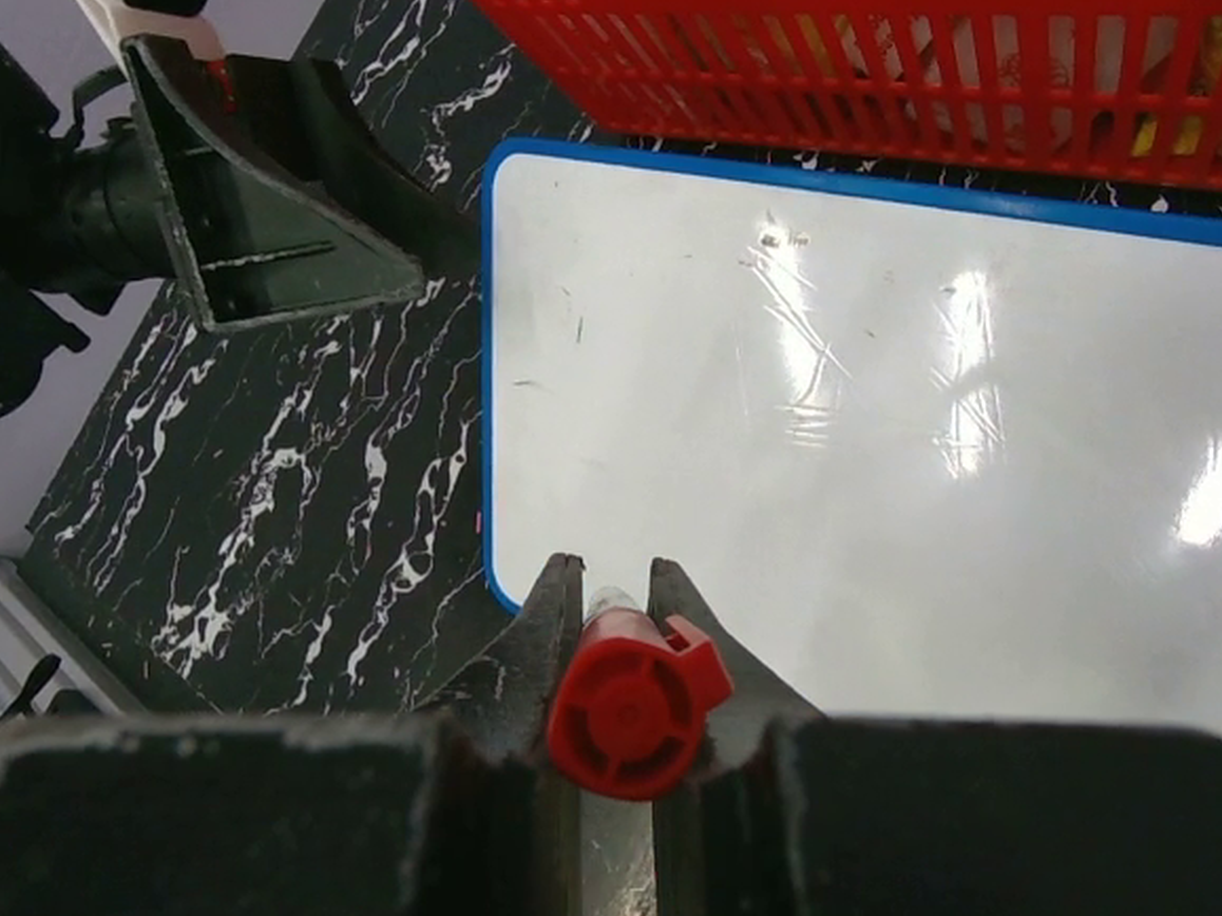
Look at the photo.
Which has the larger distance to the camera, the whiteboard at 959,444 or the red marker at 640,687?
whiteboard
How wide does the hand have to open to take the red marker at 640,687 in metres? Leave out the unit.
0.014
In three-dimensional space, how far apart are the whiteboard at 959,444 and the red marker at 640,687 in metres? Leave out the unit.
0.187
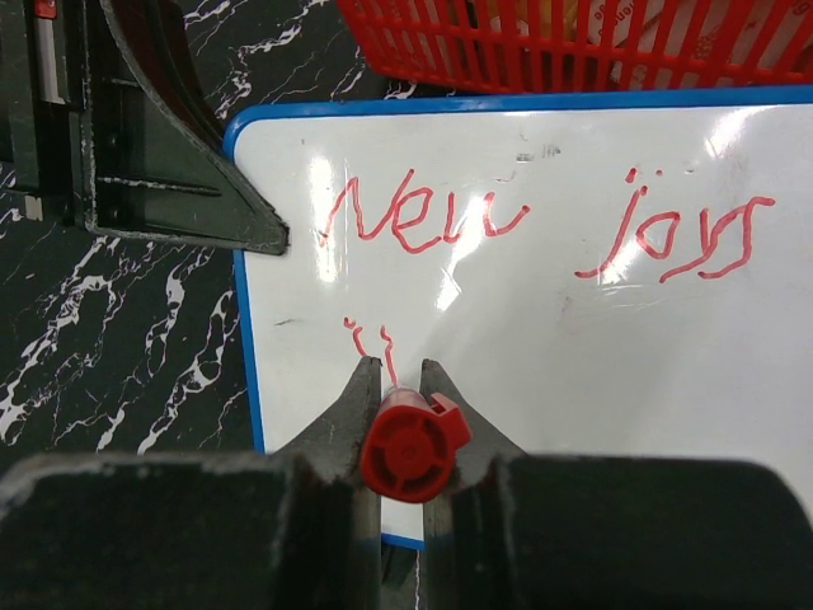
Which has the larger distance to the camera, the whiteboard at 611,286 or the red marker at 416,435?
whiteboard
In three-dimensional space, how far apart are the red marker at 416,435 and the whiteboard at 611,286 in metres? Leave out the unit.
0.141
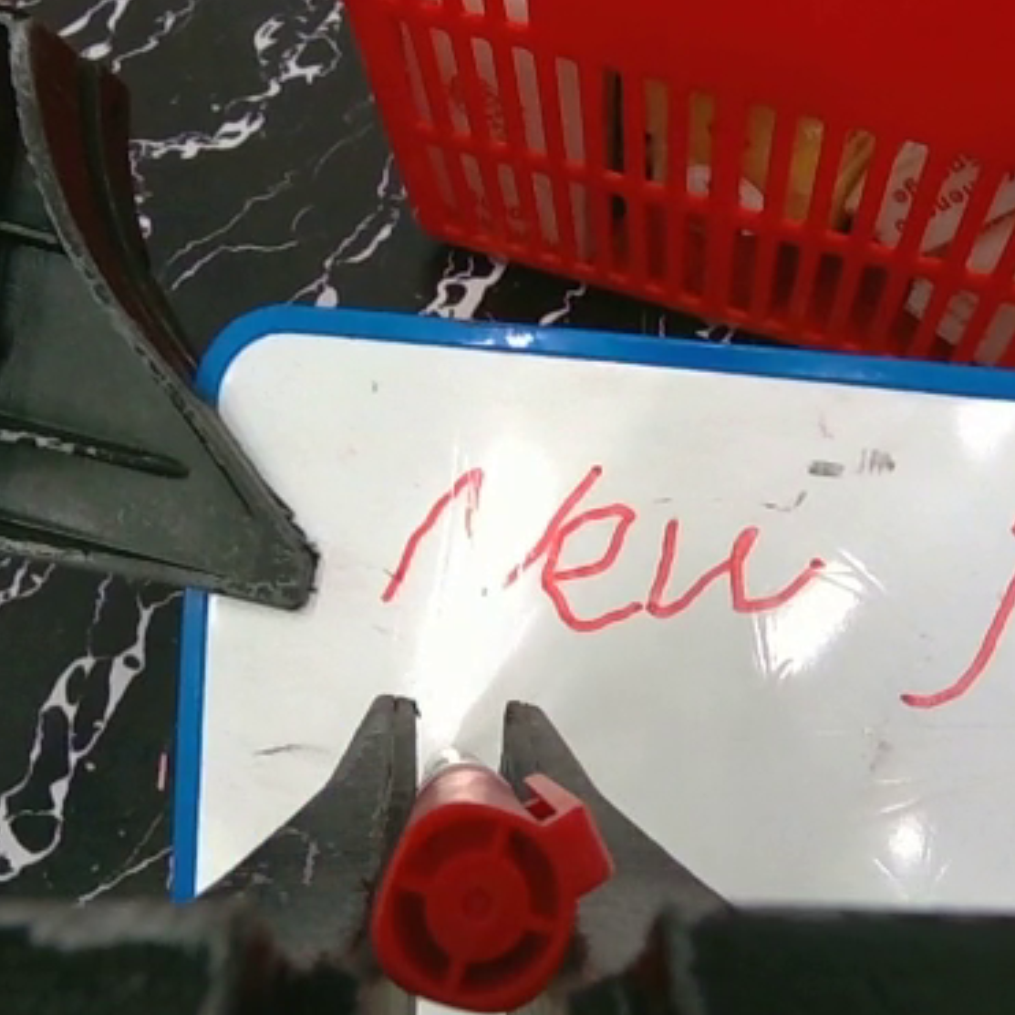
Which has the larger distance to the camera, the red marker at 491,865 or the whiteboard at 898,638?
whiteboard
In three-dimensional space, how far apart are the red marker at 491,865 and the whiteboard at 898,638 in metres? Leave out the unit.
0.161
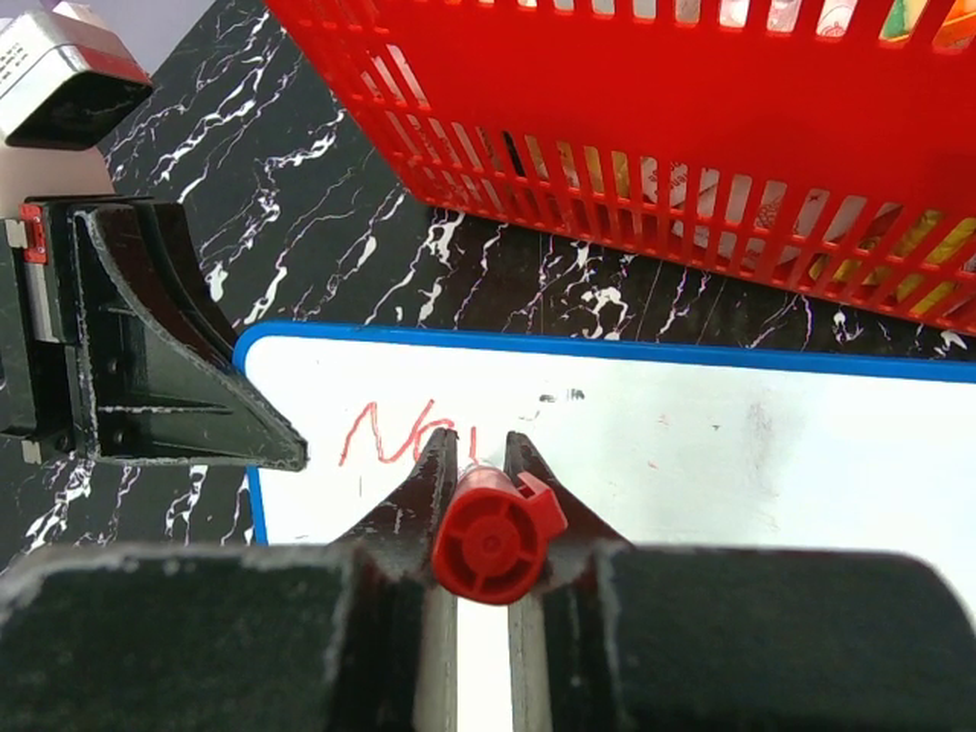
Which has the larger distance to the camera, the whiteboard at 693,446 or the red marker at 499,526?
whiteboard
In three-dimensional space, how far apart are the red marker at 499,526 and the whiteboard at 693,446 in metres? Leave out the unit.
0.148
